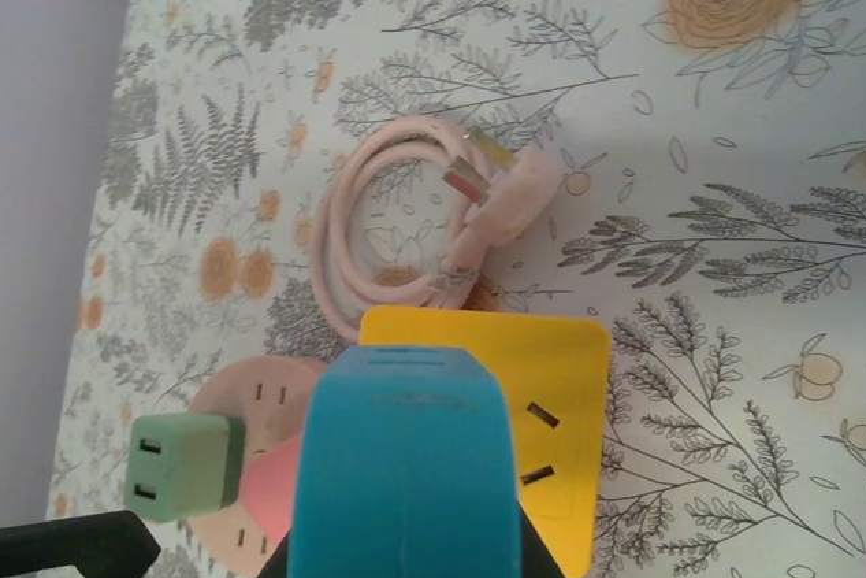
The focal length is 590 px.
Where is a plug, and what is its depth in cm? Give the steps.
Position in the image: (184, 459)
Edge pixels: (181, 518), (188, 412)
Size in pixels = sqrt((188 - 181)**2 + (518 - 412)**2) = 106 px
Real size ~ 4.2 cm
Distance from the camera = focal length * real size / size in pixels = 590 * 4.2 / 106 = 23.4 cm
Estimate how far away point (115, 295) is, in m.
0.462
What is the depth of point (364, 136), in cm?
29.7
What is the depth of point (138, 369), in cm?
42.6
